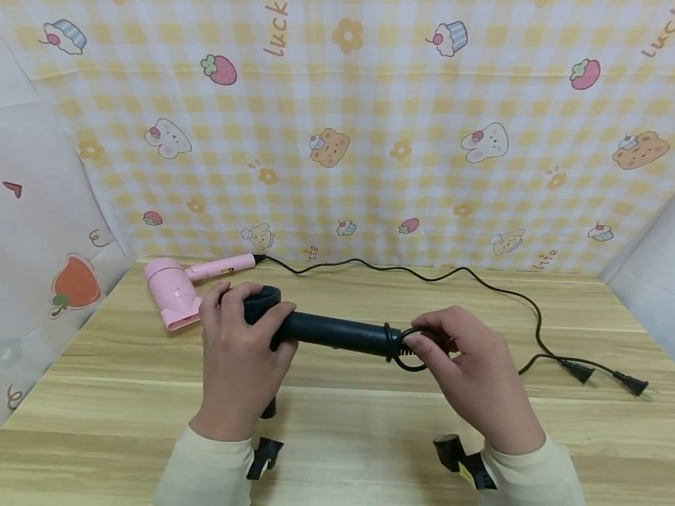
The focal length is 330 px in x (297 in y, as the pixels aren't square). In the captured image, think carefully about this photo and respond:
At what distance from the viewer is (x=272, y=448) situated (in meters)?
0.345

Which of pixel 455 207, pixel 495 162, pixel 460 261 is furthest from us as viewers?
pixel 460 261

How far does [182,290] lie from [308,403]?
0.296 metres

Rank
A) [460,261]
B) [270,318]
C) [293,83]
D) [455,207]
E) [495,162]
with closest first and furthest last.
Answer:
[270,318], [293,83], [495,162], [455,207], [460,261]

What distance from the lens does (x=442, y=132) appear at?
1.663 feet

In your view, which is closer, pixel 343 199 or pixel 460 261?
pixel 343 199

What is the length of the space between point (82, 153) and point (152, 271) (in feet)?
0.757

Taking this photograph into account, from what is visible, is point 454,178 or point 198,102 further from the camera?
point 454,178

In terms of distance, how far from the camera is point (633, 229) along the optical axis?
0.606 meters

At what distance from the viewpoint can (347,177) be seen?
1.859 feet

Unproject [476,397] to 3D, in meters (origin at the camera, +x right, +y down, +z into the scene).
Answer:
(0.114, 0.132, 0.271)

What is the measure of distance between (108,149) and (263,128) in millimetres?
259

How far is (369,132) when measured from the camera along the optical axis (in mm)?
504

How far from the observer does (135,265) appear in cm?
66.4

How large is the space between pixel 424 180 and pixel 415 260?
20.7cm

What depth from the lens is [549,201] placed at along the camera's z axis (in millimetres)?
596

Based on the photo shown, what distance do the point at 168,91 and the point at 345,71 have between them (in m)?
0.255

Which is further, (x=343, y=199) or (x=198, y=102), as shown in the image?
(x=343, y=199)

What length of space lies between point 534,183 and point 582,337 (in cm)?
31.4

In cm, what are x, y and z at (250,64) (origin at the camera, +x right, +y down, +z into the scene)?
(-11.7, -28.1, 44.0)

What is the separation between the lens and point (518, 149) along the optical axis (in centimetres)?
51.8

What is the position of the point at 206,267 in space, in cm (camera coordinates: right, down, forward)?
(-25.1, 3.1, 62.9)

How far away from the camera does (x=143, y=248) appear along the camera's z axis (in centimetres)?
68.7
